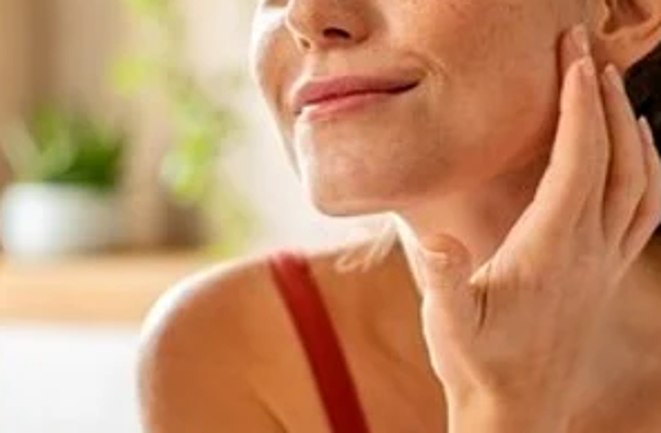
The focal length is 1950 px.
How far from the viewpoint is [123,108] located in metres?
2.72

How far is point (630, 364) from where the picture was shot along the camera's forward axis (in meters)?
0.99

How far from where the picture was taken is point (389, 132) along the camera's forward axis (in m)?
0.84

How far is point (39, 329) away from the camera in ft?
7.89

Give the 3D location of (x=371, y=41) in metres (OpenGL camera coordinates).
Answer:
(0.02, 0.08, -0.86)

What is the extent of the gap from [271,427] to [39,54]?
1.95 m

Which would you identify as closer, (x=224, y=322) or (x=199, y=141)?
(x=224, y=322)

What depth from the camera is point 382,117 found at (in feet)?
2.77

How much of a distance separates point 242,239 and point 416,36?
1.66m

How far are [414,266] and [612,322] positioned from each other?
107 millimetres

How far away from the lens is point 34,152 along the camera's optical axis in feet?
8.67

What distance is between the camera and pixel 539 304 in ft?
2.49

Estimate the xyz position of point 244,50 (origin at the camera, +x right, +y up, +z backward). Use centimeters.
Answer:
(-11, 22, -252)

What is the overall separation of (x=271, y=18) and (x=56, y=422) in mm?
1573

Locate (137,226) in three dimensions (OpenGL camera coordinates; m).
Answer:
(-0.26, -0.01, -2.66)

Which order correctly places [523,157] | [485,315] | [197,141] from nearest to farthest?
[485,315], [523,157], [197,141]

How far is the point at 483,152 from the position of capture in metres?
0.87

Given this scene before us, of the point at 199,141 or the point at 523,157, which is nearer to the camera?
the point at 523,157

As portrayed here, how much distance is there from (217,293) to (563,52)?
23cm

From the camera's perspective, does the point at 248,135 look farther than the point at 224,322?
Yes

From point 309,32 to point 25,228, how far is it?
1725 mm

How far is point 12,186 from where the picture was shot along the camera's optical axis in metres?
2.68

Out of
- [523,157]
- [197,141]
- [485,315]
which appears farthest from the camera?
[197,141]
